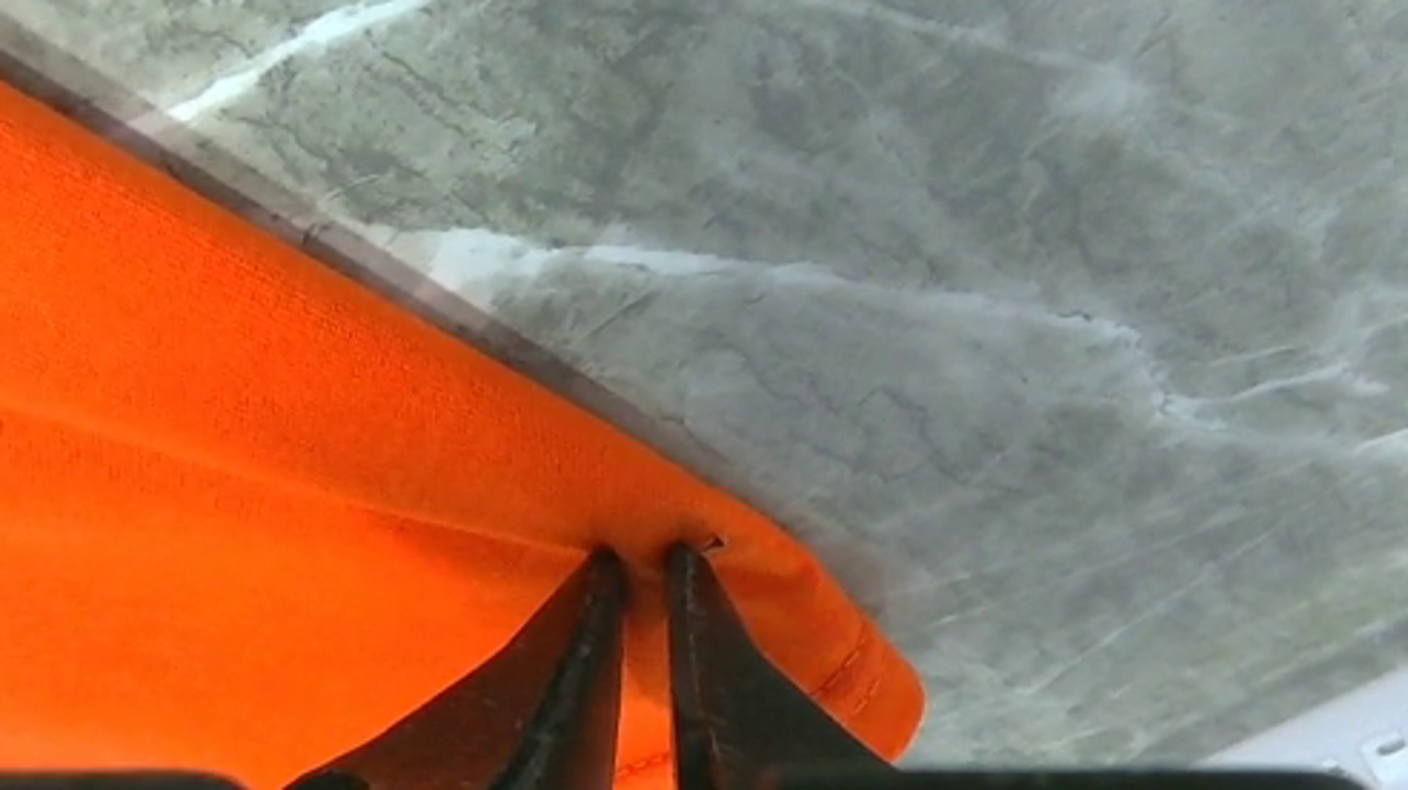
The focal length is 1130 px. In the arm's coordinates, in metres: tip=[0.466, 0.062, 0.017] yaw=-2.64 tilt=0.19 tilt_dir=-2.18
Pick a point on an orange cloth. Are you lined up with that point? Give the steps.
Orange cloth: at (118, 485)
Spot straight below the gripper: (643, 574)
Gap right in the image ≈ -0.057 m
Gap up in the image ≈ 0.029 m
Image right, in the arm's axes = (cos(yaw), sin(yaw)) = (cos(-2.64), sin(-2.64)) = (-0.877, -0.481)
Image up, in the arm's axes = (-sin(yaw), cos(yaw)) = (0.481, -0.877)
Move = gap right × image right + gap up × image up = -0.057 × (-0.877, -0.481) + 0.029 × (0.481, -0.877) = (0.064, 0.002) m
Goal = tip + move = (0.466, 0.062) + (0.064, 0.002) = (0.530, 0.064) m
Distance to move = √(0.064² + 0.002²) = 0.064 m
Lined up (within 0.02 m)? 0.064 ≥ 0.02, so no
